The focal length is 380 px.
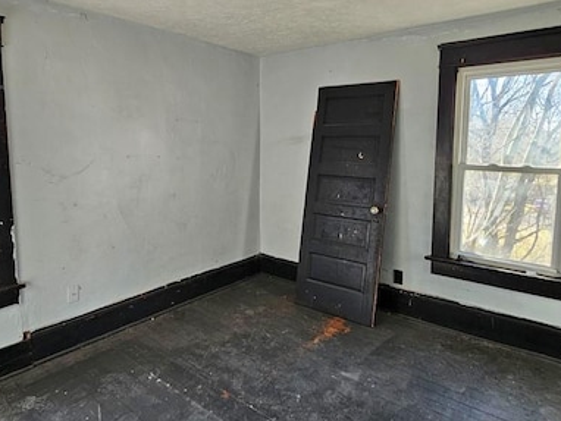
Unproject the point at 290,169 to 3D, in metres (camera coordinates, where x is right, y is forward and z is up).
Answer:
(0.09, 3.94, 0.45)

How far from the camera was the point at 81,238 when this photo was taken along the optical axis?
277 cm

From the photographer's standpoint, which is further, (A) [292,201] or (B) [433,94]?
(A) [292,201]

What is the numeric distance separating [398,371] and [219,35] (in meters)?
2.90

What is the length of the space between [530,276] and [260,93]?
2916 millimetres

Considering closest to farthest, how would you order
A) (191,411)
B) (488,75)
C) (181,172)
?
(191,411) → (488,75) → (181,172)

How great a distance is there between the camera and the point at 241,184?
4.00 metres

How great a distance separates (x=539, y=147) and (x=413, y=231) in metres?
1.11

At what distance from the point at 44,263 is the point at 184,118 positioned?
1.57 meters

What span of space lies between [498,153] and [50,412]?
327 centimetres

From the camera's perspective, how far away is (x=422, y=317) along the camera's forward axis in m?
3.29

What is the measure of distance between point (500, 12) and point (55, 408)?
374 centimetres

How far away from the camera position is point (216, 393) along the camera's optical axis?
2.35 m

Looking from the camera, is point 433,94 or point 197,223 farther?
point 197,223

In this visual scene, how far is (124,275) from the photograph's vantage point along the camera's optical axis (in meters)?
3.08

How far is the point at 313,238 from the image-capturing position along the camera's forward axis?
11.8 feet

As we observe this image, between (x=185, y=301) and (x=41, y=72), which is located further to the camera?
(x=185, y=301)

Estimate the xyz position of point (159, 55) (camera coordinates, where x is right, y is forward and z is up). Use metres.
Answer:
(-1.00, 3.03, 1.30)

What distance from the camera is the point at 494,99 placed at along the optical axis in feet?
8.98

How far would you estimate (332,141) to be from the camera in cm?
350

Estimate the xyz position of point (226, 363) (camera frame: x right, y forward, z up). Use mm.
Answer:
(-364, 2664, -1005)

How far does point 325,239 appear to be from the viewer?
3.53m

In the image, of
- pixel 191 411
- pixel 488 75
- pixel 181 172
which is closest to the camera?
pixel 191 411
